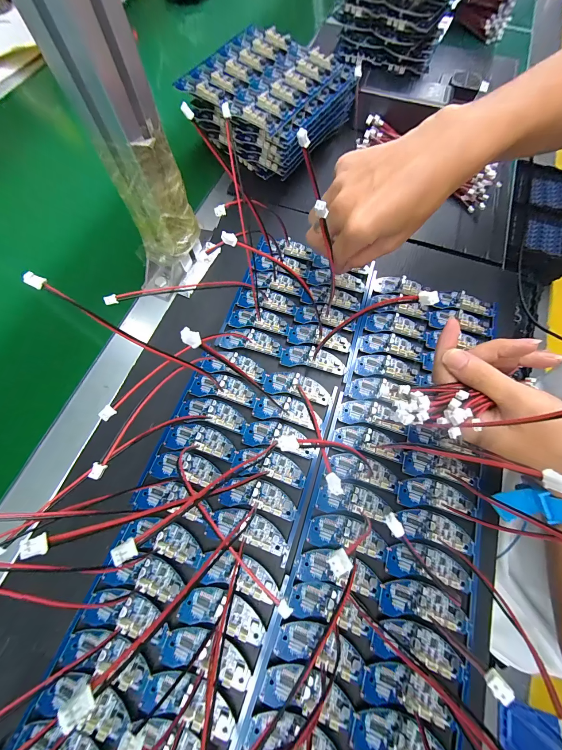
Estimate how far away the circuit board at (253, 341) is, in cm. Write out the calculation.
Endpoints: (217, 338), (282, 347)
Physical size ≈ 6.7 cm
Apparent size = √((282 − 217)² + (347 − 338)²) = 66 px
Focal length ≈ 280 px
Depth = focal length × physical size / apparent size = 280 × 6.7 / 66 = 28.4 cm
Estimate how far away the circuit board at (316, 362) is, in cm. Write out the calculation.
Endpoints: (280, 354), (345, 366)
Physical size ≈ 6.7 cm
Apparent size = √((345 − 280)² + (366 − 354)²) = 66 px
Depth = focal length × physical size / apparent size = 280 × 6.7 / 66 = 28.4 cm
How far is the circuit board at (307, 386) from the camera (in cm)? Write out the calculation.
Endpoints: (263, 380), (330, 395)
Physical size ≈ 6.7 cm
Apparent size = √((330 − 263)² + (395 − 380)²) = 69 px
Depth = focal length × physical size / apparent size = 280 × 6.7 / 69 = 27.2 cm
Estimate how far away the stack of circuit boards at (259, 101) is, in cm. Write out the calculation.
Endpoints: (215, 146), (319, 50)
Physical size ≈ 17.7 cm
Apparent size = √((319 − 215)² + (146 − 50)²) = 142 px
Depth = focal length × physical size / apparent size = 280 × 17.7 / 142 = 34.9 cm
